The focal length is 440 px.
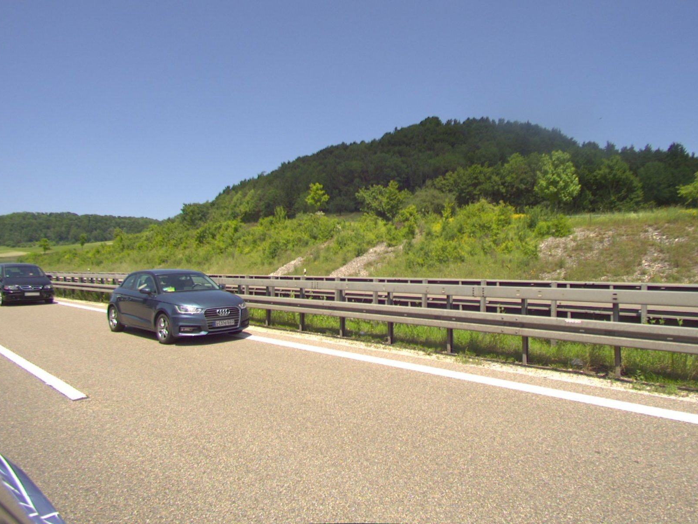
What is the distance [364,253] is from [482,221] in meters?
12.2

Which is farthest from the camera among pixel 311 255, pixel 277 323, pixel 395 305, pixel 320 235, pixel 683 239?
pixel 320 235

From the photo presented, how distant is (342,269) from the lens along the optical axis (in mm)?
42485

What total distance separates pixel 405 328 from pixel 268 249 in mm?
45216

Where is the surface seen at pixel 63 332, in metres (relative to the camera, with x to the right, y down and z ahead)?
(-6.66, 1.59, 10.33)

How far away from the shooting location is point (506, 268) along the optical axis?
30.9 m

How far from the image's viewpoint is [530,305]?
667 cm

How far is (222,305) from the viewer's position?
8.98 m

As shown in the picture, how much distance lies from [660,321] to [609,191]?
8130 centimetres

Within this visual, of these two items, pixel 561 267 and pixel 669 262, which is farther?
pixel 561 267

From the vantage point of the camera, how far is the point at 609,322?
692 cm

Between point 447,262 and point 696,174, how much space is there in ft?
106

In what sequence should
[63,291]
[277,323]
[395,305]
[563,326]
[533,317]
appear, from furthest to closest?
[63,291]
[277,323]
[395,305]
[533,317]
[563,326]

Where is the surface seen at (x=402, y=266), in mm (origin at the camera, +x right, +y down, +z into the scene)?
(4638, 373, 37816)

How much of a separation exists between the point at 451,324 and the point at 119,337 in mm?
7028

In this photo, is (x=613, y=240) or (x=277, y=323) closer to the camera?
(x=277, y=323)

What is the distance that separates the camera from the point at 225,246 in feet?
207

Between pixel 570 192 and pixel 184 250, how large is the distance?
200ft

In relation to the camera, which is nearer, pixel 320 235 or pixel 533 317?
pixel 533 317

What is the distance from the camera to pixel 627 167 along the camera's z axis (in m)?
71.6

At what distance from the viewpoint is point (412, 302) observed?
963 cm

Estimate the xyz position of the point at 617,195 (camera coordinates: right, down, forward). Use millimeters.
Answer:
(44894, -10769, 71722)

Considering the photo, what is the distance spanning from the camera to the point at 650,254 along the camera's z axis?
1060 inches
